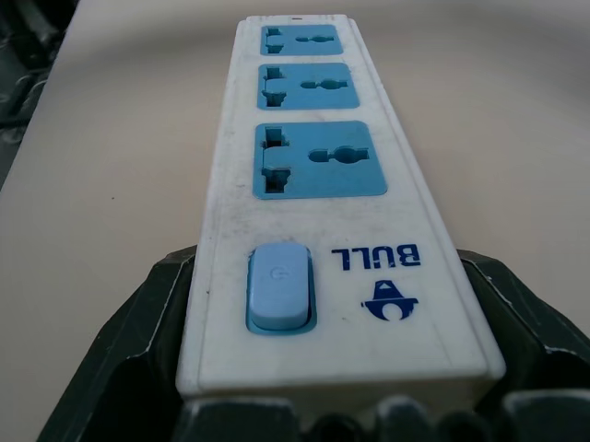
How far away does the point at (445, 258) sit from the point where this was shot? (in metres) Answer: Roughly 0.072 metres.
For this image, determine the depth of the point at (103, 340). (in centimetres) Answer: Roughly 6.0 centimetres.
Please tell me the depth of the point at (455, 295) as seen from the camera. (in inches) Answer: Roughly 2.6 inches.
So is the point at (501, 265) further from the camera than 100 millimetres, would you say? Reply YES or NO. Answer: NO.
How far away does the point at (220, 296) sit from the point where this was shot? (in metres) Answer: Roughly 0.066 metres.
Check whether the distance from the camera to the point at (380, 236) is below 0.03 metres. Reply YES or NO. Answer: NO.
